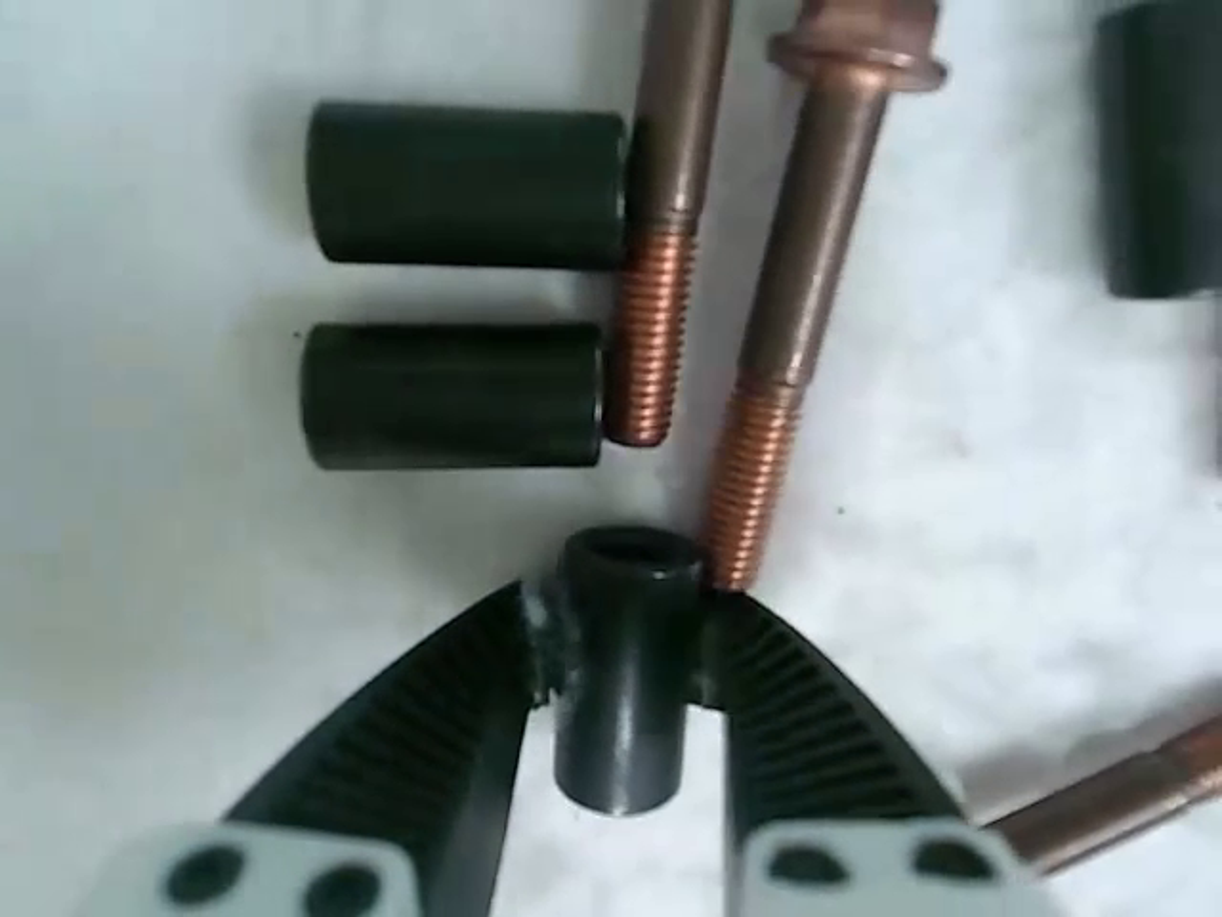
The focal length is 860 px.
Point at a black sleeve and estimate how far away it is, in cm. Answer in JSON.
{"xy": [625, 696], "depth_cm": 10.4}
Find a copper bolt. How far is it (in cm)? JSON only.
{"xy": [812, 287], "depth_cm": 10.3}
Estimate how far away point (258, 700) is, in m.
0.121
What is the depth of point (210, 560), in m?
0.116
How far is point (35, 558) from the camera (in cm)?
11.4
